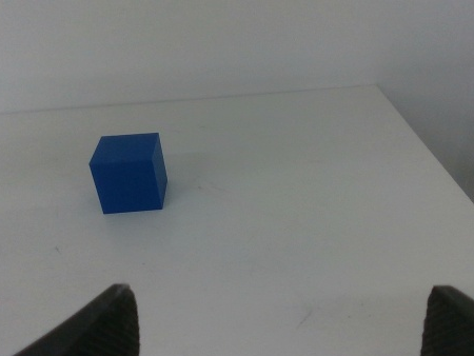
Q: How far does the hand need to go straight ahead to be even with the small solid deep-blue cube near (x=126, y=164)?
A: 269 mm
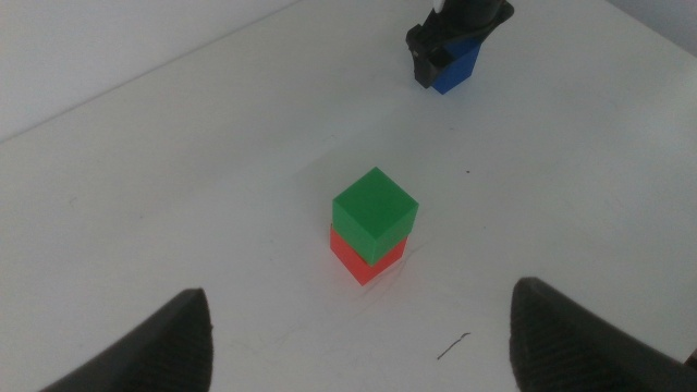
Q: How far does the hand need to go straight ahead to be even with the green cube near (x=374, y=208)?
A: 254 mm
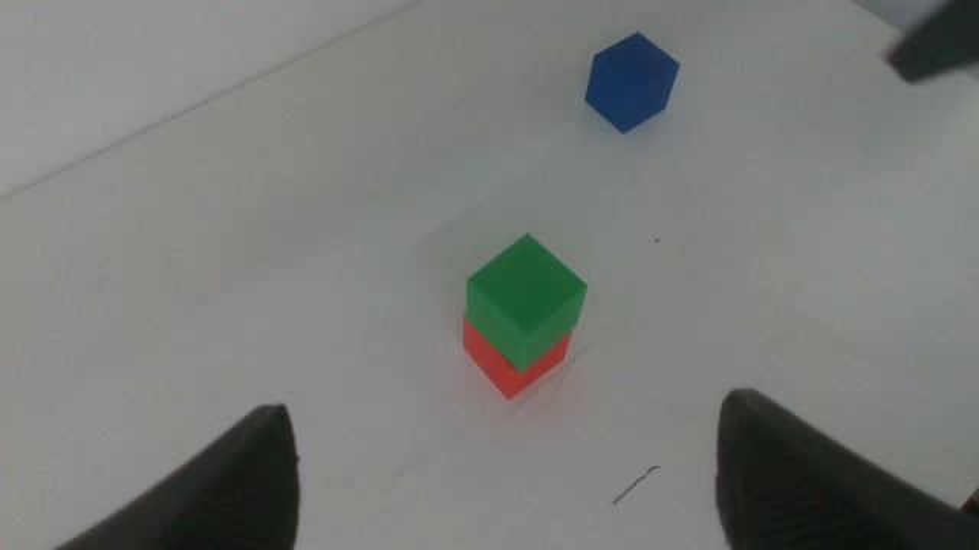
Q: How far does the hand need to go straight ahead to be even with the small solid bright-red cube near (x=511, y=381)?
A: 286 mm
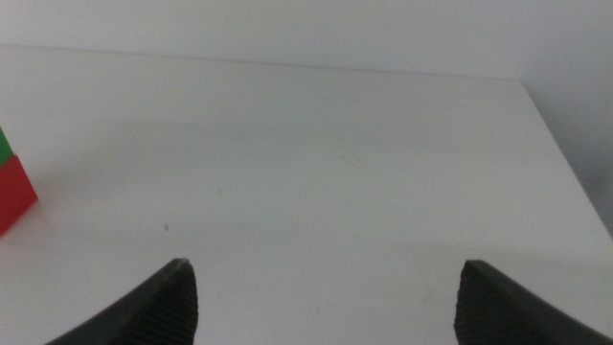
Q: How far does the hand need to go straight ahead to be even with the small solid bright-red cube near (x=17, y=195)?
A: 231 mm
